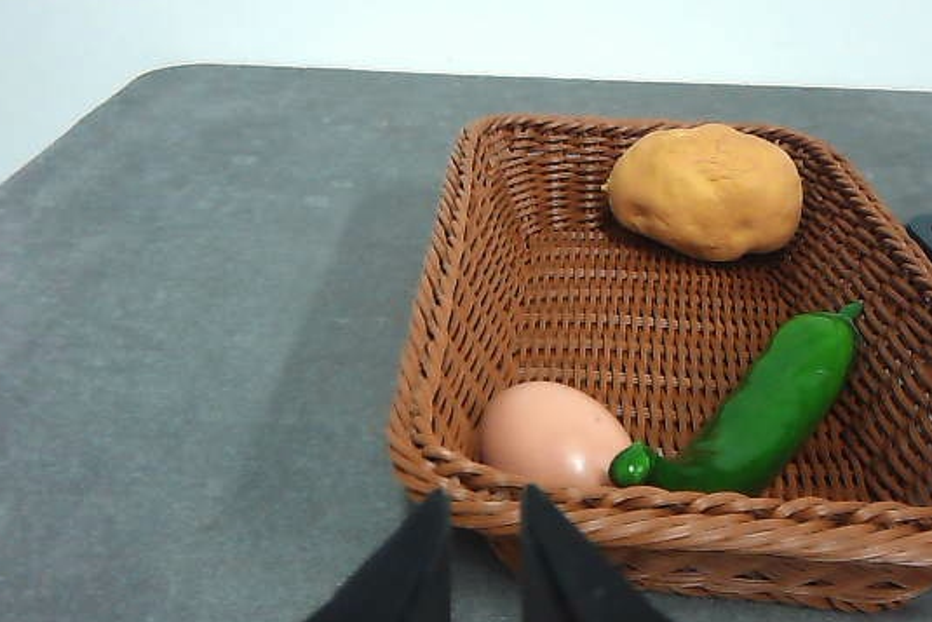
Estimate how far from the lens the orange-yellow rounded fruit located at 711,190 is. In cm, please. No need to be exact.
37cm
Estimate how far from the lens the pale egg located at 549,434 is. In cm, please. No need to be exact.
24cm
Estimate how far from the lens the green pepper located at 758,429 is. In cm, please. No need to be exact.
26cm
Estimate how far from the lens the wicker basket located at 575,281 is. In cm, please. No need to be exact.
39cm
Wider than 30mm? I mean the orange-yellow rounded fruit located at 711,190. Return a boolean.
true
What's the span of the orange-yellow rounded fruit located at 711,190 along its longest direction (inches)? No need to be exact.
4in
